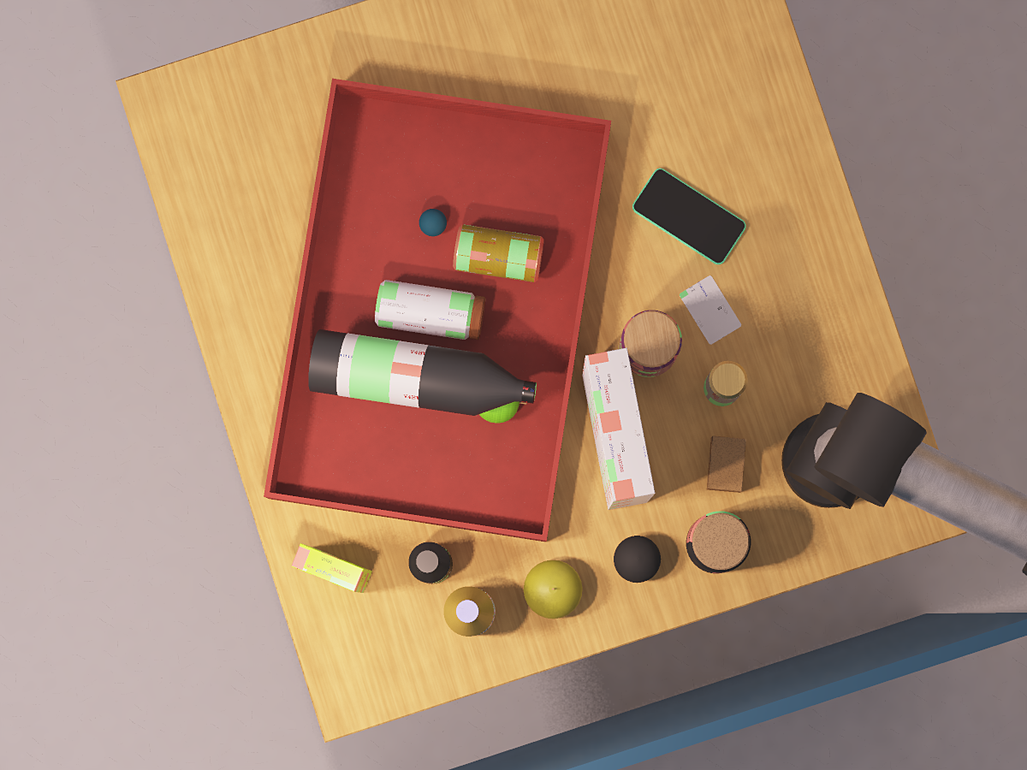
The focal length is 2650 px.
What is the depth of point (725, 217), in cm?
380.3
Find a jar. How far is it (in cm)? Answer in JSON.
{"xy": [651, 342], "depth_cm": 366.6}
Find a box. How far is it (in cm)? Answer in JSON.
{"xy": [726, 464], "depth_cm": 374.3}
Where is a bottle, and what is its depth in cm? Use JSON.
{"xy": [412, 375], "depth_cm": 365.3}
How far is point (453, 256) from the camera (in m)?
3.808
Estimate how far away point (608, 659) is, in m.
4.508
